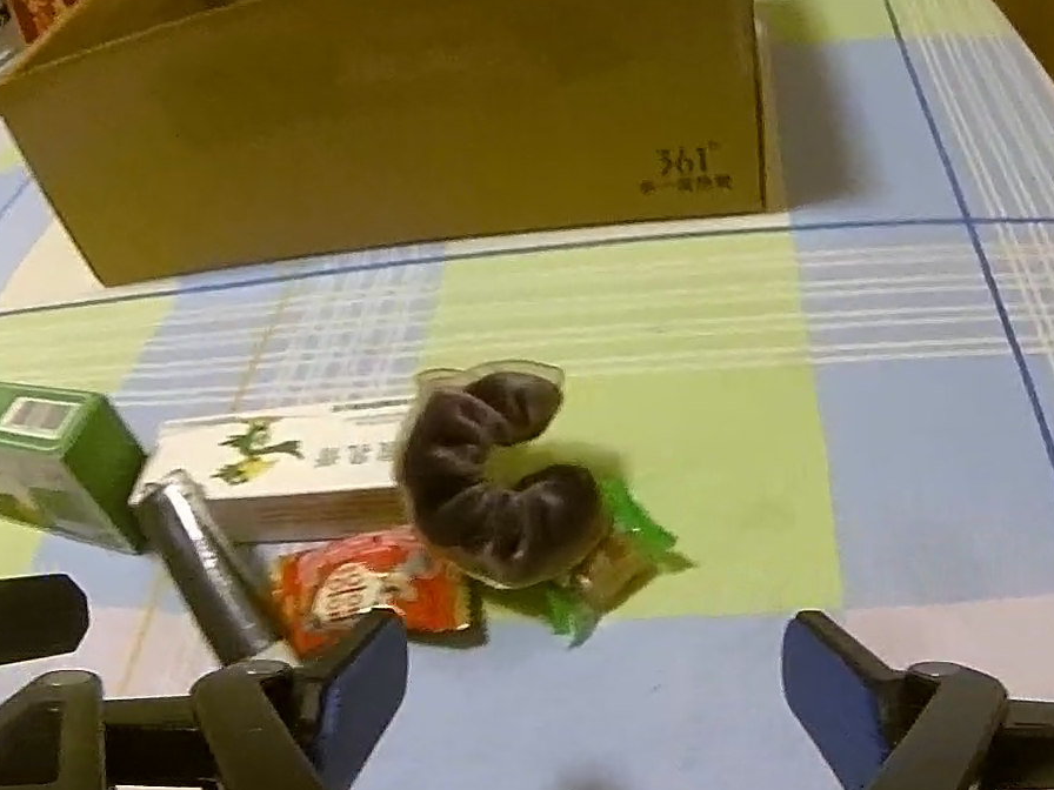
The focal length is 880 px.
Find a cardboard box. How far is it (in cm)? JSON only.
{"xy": [507, 34], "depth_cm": 30.0}
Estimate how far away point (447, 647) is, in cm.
25.0
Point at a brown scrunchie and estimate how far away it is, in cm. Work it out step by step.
Pixel: (520, 534)
Opposite edges: (469, 383), (529, 585)
Size in the image = √((529 - 469)² + (585 - 383)²) = 211 px
Physical size ≈ 5.7 cm
Distance from the camera = focal length · physical size / size in the image = 880 · 5.7 / 211 = 23.8 cm
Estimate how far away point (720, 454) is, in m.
0.283
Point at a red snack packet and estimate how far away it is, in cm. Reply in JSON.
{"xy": [331, 587], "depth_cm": 25.2}
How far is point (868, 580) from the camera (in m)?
0.243
